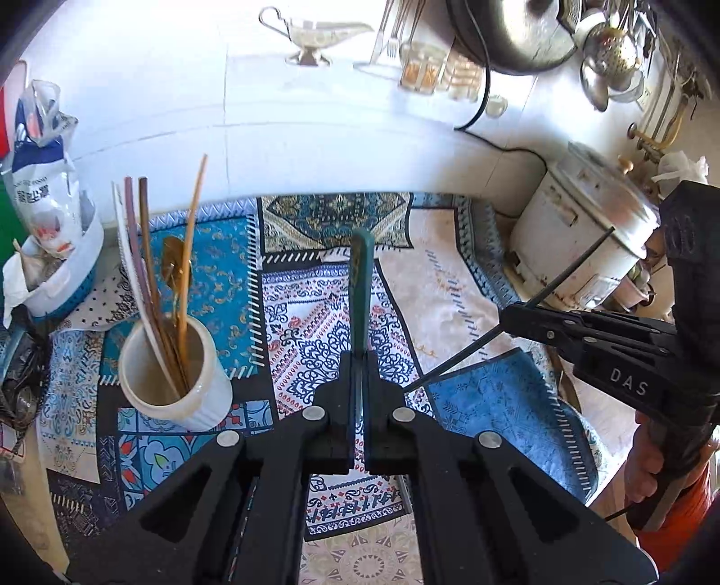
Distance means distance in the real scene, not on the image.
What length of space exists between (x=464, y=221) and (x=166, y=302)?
0.497 meters

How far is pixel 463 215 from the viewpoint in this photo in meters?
0.475

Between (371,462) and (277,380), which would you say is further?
(277,380)

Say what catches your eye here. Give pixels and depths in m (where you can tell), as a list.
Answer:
- teal chopstick (360, 288)
- gold spoon (173, 265): 0.178 m
- cloth (454, 293): 0.402 m
- cup (173, 372): 0.197 m

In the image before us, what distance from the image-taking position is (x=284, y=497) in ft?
0.156

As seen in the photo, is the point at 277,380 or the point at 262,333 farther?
the point at 262,333

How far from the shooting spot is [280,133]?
308mm

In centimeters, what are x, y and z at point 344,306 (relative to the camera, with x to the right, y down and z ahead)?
(-2.1, 2.1, 35.2)

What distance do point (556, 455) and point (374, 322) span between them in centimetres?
32.8

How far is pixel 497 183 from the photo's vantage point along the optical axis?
45.8 centimetres

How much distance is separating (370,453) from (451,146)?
0.439m

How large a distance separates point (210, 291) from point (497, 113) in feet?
1.651

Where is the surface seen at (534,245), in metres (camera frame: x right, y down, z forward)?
(0.306, -0.079, 0.415)

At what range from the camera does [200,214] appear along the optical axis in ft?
1.102

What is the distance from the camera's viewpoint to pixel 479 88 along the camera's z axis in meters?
0.300

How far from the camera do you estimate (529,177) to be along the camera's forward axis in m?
0.455

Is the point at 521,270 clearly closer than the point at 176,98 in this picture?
No

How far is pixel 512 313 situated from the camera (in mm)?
155
